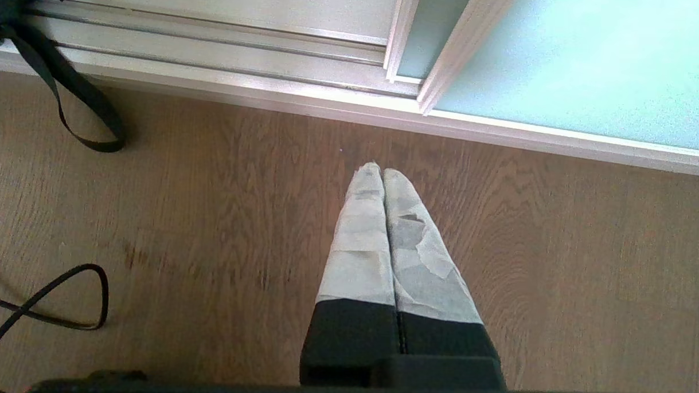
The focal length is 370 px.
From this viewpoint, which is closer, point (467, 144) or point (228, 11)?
point (228, 11)

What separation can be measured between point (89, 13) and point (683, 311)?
3.392 feet

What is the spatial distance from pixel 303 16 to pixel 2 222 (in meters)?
0.577

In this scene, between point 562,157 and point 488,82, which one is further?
point 562,157

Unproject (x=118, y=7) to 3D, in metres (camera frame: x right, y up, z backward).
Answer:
(-0.338, 0.277, -0.531)

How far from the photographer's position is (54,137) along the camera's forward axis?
58.6 cm

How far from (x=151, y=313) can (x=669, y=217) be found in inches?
33.70

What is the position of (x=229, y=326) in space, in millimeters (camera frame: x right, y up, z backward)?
(-189, -206, -575)

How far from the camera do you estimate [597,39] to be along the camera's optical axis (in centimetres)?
27.9

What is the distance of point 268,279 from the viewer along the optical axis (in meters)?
0.580

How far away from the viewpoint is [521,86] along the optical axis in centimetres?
38.3

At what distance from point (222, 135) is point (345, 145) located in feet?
0.651

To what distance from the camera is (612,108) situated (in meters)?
0.408

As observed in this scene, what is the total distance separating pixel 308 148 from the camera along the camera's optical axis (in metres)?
0.591

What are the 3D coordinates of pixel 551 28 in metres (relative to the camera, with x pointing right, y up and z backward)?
(0.151, 0.125, -0.272)

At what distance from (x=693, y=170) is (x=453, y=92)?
0.475 metres

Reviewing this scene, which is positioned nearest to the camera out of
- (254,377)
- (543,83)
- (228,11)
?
(543,83)

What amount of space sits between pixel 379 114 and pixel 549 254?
0.357 metres

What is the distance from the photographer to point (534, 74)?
35.2cm

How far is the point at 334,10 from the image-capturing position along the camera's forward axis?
51.5 cm

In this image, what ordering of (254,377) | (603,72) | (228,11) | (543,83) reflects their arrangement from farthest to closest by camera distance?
(254,377), (228,11), (543,83), (603,72)

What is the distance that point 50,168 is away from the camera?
583 mm

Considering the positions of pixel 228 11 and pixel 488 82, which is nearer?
pixel 488 82
